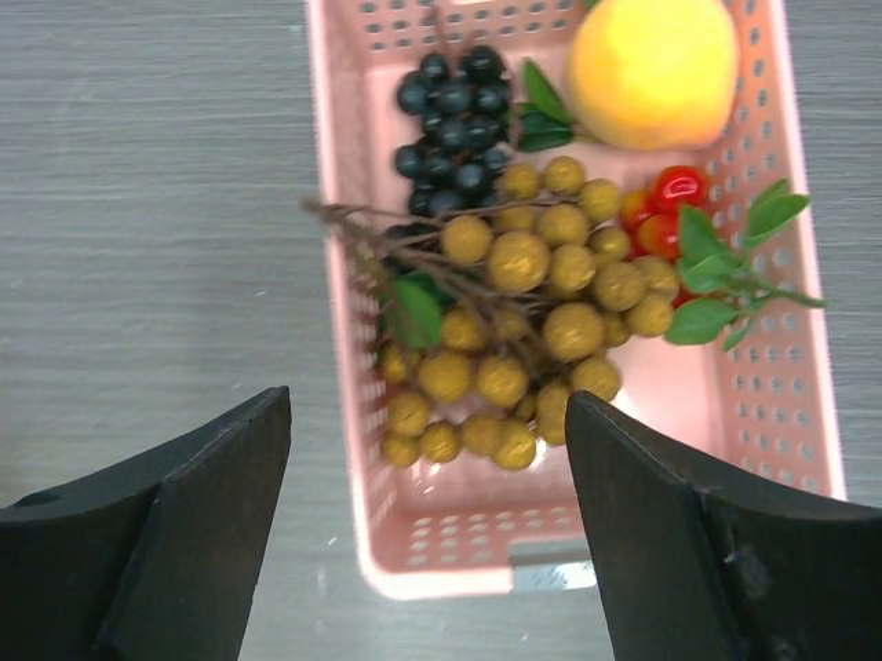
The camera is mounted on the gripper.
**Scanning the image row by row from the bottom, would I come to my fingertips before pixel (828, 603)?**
Nope

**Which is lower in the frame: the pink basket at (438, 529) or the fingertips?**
The pink basket at (438, 529)

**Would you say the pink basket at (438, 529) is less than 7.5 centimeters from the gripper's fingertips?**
Nope

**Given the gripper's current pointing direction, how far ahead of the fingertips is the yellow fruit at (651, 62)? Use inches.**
Around 6.6 inches

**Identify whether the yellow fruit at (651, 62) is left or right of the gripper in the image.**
Right

